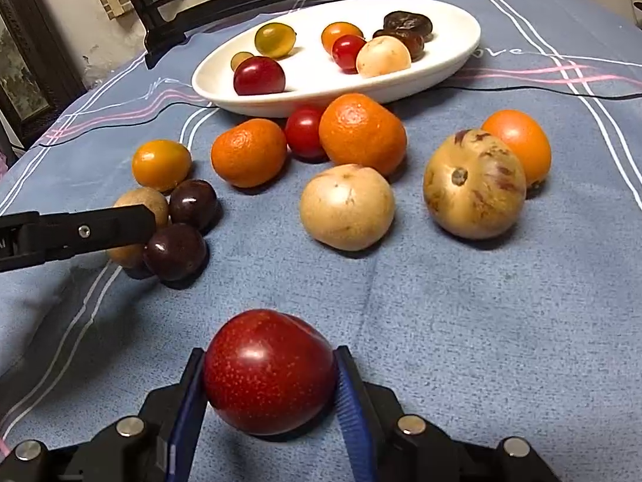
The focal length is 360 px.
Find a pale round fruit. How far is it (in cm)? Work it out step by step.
Location: (347, 204)
Edge pixels: (301, 195), (393, 218)
Size in the image = √((393 − 301)² + (218 − 195)²) = 95 px
Physical size ≈ 4.0 cm
Depth = focal length × physical size ÷ size in the image = 360 × 4.0 ÷ 95 = 15.2 cm
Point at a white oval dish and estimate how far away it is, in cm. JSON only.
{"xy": [314, 66], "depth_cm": 28.7}
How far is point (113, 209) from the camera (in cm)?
15.5
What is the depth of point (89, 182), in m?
0.304
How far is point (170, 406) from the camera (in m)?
0.084
